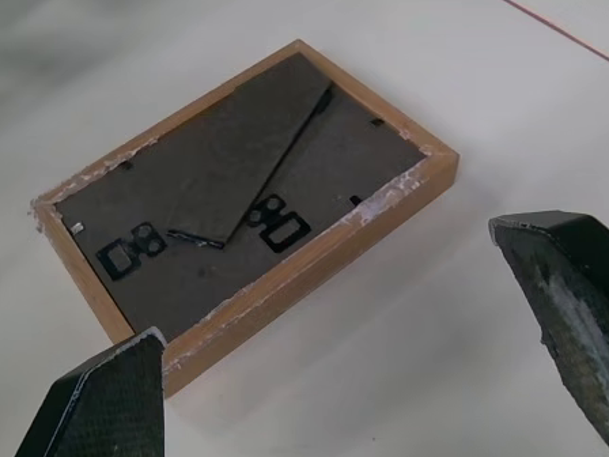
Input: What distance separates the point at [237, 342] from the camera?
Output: 21 centimeters.
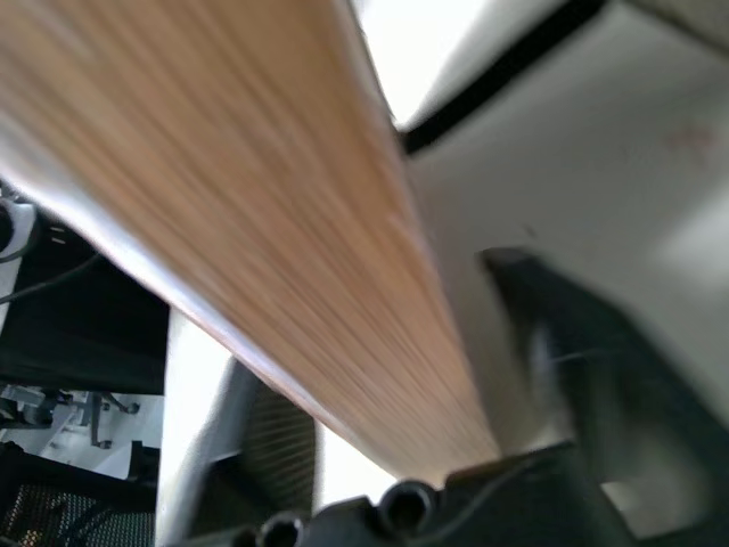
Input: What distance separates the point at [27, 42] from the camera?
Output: 5 centimeters.
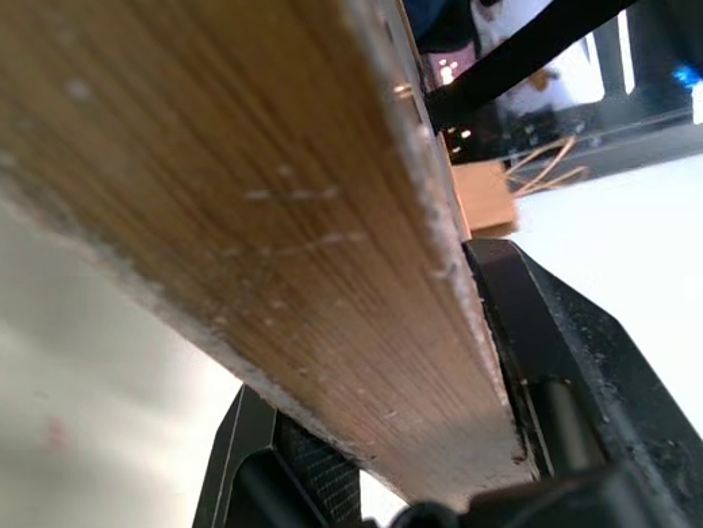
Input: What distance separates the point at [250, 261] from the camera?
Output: 6 centimeters.
